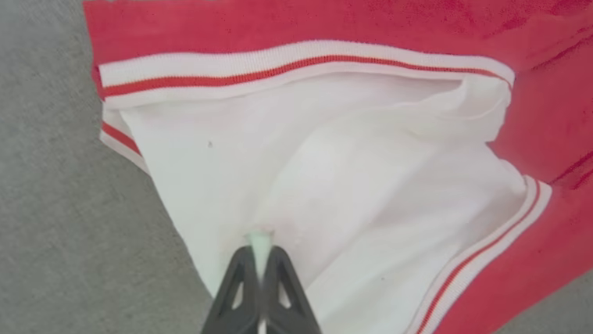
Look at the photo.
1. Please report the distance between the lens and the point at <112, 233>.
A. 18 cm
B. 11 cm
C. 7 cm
A. 18 cm
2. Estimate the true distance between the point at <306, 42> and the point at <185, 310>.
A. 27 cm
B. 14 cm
B. 14 cm
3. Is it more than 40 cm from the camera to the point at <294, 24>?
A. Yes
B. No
B. No
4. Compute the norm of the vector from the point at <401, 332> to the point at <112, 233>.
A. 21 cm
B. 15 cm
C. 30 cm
B. 15 cm
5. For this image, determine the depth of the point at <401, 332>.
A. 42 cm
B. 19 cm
B. 19 cm
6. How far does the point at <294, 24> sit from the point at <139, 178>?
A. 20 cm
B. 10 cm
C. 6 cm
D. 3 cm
B. 10 cm
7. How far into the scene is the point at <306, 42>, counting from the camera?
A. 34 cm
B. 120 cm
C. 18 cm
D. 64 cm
C. 18 cm
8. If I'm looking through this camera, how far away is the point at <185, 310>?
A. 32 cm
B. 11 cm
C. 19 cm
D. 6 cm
C. 19 cm
